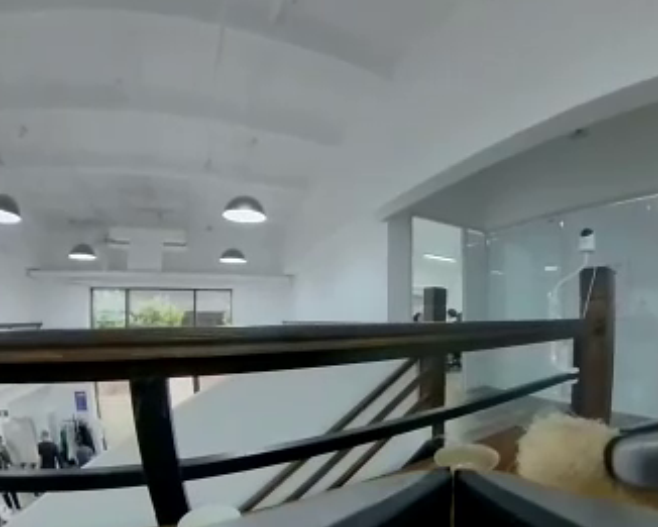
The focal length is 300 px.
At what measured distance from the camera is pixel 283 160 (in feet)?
15.32

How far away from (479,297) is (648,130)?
9.808 ft

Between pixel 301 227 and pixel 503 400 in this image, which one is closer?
pixel 503 400

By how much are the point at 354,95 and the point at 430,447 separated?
12.393 feet

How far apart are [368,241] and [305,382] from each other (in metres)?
2.10

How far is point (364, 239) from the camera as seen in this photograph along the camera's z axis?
3856 millimetres

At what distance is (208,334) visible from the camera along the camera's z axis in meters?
0.51

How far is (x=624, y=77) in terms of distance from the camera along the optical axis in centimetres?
94.2

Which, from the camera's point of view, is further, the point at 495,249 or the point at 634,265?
the point at 495,249

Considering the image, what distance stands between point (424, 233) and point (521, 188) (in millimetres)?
1384

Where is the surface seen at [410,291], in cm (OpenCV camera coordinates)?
(94.7, 32.4, 353.6)

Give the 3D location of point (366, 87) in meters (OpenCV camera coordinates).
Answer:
(0.308, -2.009, 3.390)

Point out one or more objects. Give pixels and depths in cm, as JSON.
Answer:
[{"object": "sponge", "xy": [570, 457], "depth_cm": 9.8}]

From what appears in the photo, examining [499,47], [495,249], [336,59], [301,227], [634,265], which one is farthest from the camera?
[301,227]

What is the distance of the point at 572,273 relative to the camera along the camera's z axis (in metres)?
2.64

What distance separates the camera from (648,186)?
1951 mm

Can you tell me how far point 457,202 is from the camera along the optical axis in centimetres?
362.2

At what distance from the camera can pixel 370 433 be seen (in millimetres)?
598
